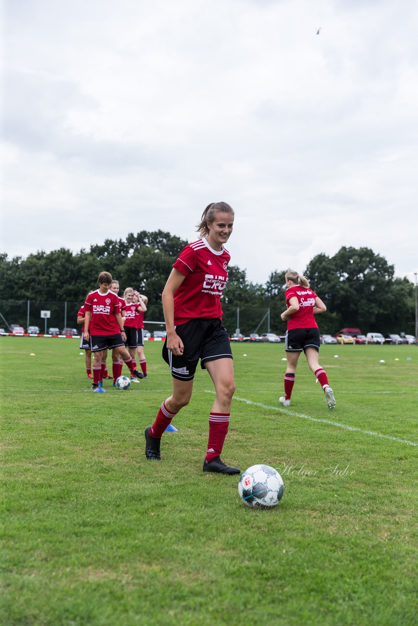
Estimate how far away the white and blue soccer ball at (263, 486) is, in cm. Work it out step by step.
Edge pixels: (238, 486), (283, 486)
Actual size ≈ 29.6 cm
Apparent size = 283 − 238 = 45 px
Focal length ≈ 540 px
Depth = focal length × actual size / apparent size = 540 × 29.6 / 45 = 355.2 cm
